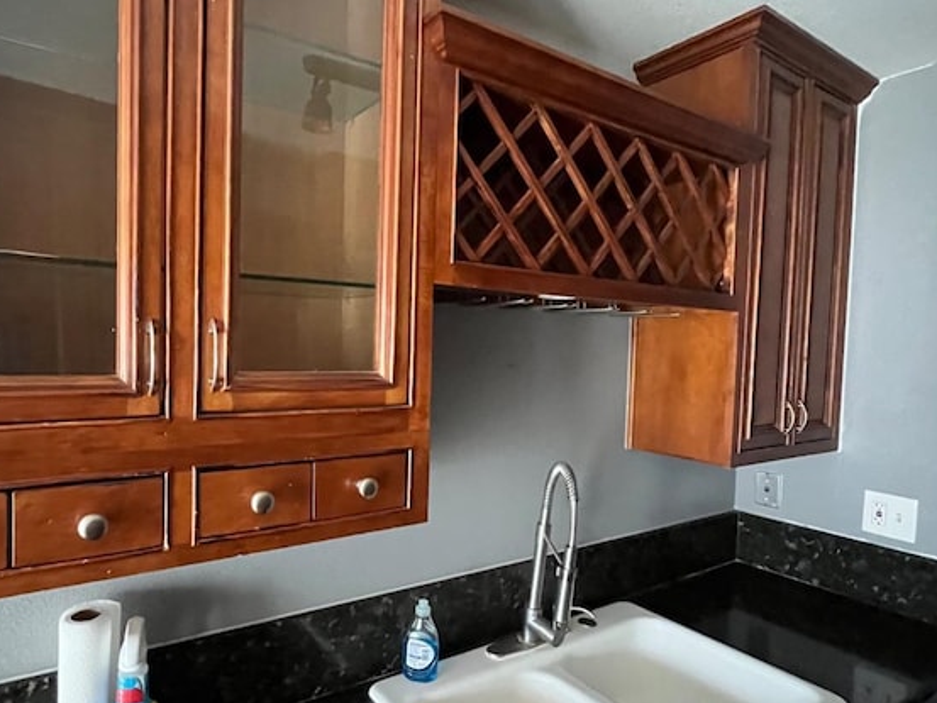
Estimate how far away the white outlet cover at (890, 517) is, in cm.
161.2
